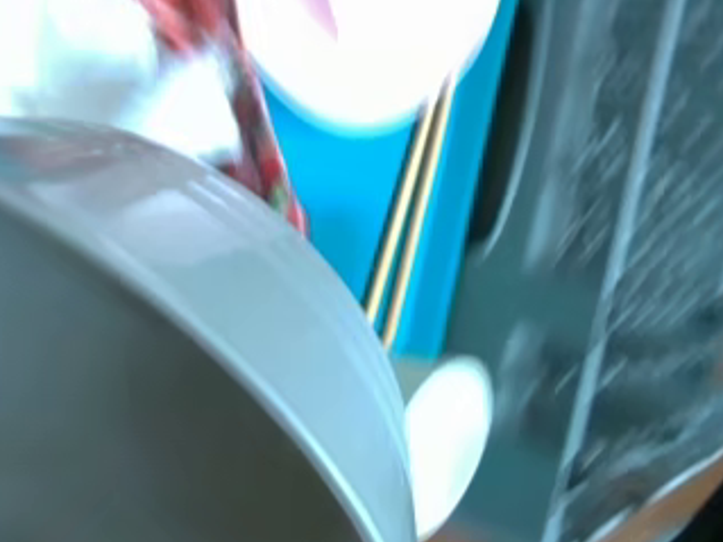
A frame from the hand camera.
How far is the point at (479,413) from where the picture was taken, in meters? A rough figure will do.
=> Depth: 0.33 meters.
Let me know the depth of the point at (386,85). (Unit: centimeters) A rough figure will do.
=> 29 centimeters.
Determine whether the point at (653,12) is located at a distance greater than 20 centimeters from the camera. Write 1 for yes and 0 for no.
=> 1
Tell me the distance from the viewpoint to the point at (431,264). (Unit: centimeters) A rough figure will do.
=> 42 centimeters from the camera.
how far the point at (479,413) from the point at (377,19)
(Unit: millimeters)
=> Roughly 172 millimeters in a straight line.
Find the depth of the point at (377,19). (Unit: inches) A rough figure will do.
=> Estimated at 11 inches.
